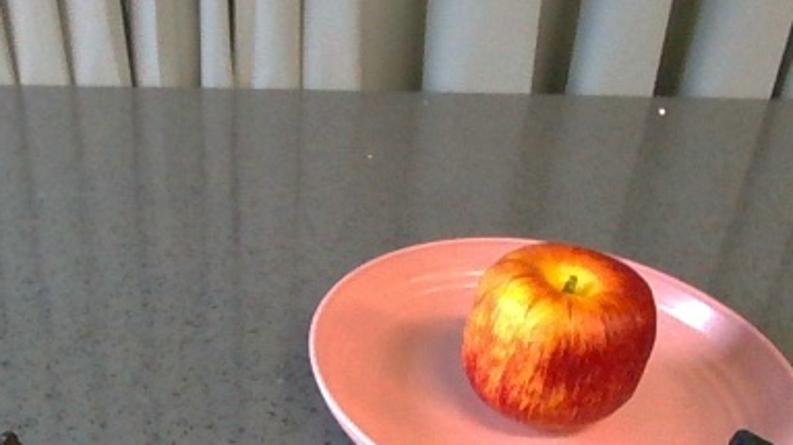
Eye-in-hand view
If the photo were rotated 180 degrees, which side would the apple end up on, right or left? left
Which half of the picture would contain the apple, left or right, after a flip that keeps the top and bottom edges where they are? left
